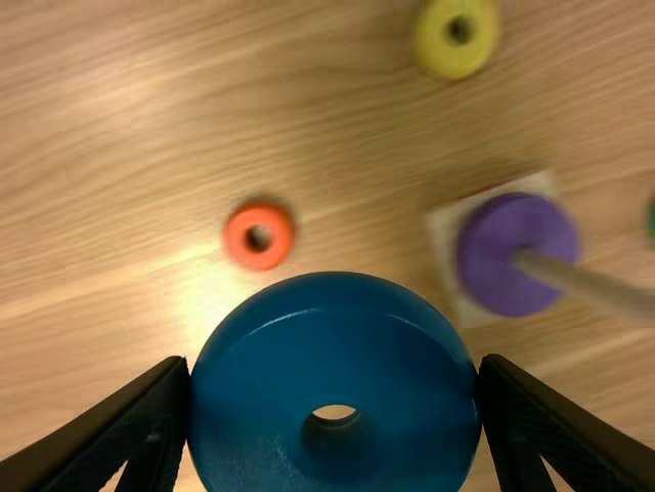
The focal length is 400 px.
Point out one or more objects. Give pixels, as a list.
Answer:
- dark blue ring [338, 319]
- orange ring [236, 245]

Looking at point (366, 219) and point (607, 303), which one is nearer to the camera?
point (607, 303)

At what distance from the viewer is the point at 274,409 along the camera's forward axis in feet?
0.263

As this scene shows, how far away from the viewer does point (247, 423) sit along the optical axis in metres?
0.080

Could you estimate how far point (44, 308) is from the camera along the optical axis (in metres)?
0.256

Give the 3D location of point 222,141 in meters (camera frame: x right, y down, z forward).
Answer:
(-0.067, -0.063, 0.248)

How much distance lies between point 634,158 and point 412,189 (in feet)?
0.521

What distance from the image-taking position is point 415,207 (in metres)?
0.267

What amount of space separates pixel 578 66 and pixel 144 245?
305 mm

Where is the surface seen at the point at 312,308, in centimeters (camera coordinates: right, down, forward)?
(-0.4, 1.2, 7.8)

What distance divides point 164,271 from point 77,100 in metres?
0.114

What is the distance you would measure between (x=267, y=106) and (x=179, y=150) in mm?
61

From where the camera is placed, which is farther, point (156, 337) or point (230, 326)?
point (156, 337)

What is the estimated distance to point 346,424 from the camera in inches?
3.66

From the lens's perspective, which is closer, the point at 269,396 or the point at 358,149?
the point at 269,396

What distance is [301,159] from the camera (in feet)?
0.835

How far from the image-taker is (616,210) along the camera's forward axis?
28.1 cm

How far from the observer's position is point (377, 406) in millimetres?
81
